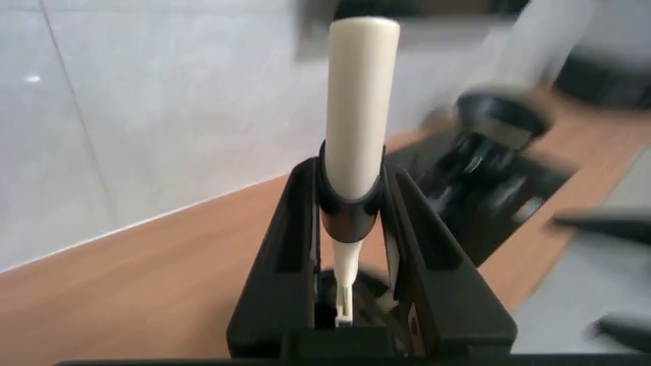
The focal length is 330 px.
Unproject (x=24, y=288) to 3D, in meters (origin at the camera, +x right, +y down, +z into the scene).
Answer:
(-0.445, 0.153, 0.489)

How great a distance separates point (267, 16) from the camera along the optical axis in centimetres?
58.5

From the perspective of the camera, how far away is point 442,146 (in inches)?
40.07

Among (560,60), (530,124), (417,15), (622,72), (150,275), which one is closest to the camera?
(150,275)

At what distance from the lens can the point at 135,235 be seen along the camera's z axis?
59.8 centimetres

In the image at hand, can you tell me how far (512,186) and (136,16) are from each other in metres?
0.916

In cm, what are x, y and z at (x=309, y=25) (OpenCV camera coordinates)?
(-2.5, -31.7, 64.7)

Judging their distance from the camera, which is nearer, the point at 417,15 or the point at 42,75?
the point at 42,75

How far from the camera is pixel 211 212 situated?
2.207ft

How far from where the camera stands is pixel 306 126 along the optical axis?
2.645 ft

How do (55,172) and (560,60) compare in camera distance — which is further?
(560,60)

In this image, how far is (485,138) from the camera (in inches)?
37.97

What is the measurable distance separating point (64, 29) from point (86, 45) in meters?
0.027

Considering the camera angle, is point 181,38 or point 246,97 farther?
point 246,97

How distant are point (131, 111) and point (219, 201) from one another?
25.3cm

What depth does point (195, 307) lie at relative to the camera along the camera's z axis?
0.499 metres

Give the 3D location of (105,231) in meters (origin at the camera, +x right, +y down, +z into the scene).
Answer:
(-0.401, 0.083, 0.605)

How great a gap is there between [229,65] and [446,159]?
25.61 inches

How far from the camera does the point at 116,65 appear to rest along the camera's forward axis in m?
0.474

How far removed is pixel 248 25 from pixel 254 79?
0.323 feet

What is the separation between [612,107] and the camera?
4.527ft

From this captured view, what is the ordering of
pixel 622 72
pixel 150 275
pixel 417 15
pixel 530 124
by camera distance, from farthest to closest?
pixel 622 72
pixel 530 124
pixel 417 15
pixel 150 275

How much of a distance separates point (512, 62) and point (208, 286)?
139.0cm
